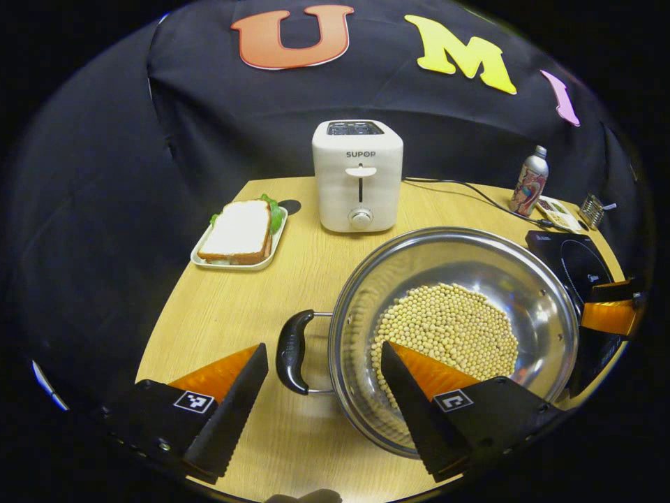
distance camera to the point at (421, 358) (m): 0.111
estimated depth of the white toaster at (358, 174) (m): 0.264
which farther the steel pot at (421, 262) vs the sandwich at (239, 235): sandwich
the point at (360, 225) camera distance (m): 0.324
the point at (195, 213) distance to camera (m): 0.601
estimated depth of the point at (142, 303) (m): 0.455
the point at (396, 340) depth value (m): 0.203
